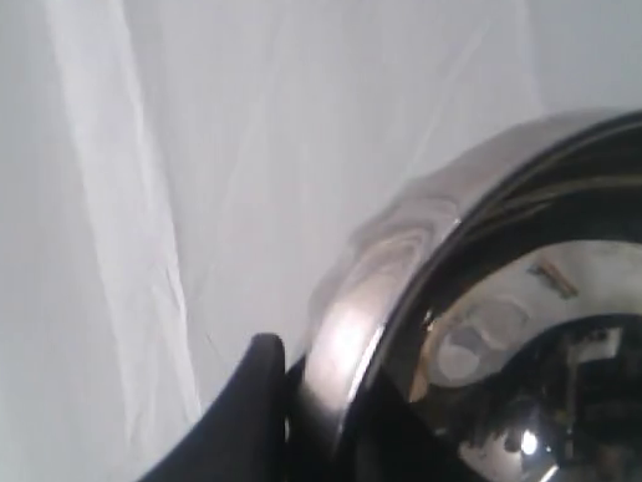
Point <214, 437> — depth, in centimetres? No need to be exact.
8cm
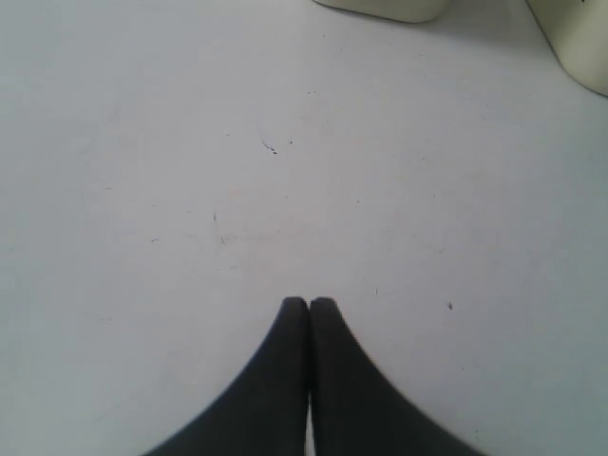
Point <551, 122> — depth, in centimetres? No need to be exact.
39cm
